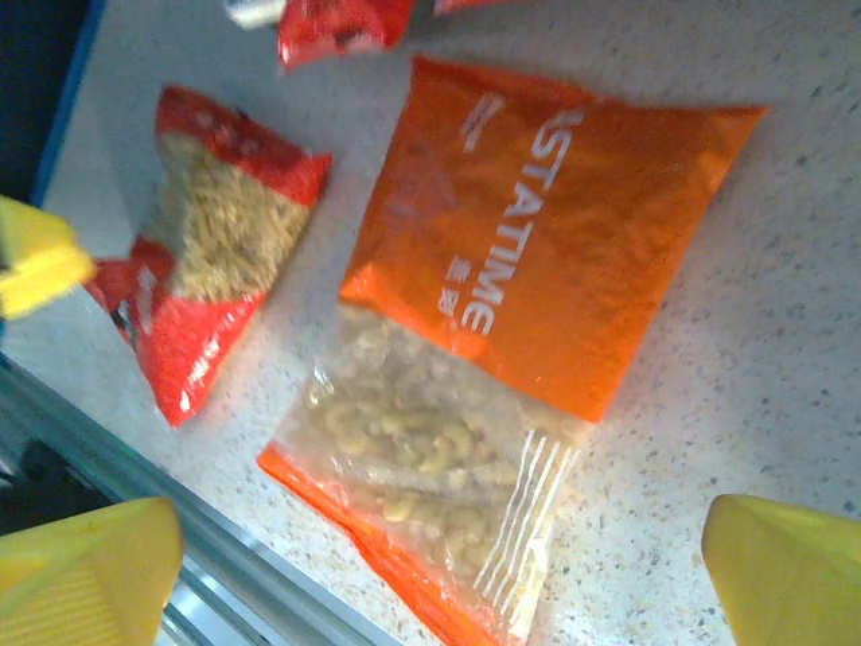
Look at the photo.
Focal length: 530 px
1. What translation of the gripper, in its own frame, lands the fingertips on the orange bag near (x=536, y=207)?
1.7 inches to the right, then 0.7 inches up, then 6.4 inches forward
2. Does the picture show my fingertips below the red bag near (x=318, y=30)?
yes
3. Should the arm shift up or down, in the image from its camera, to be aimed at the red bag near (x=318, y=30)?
up
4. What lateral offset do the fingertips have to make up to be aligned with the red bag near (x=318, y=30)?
2.5 inches to the left
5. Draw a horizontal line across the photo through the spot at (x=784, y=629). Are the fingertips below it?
no
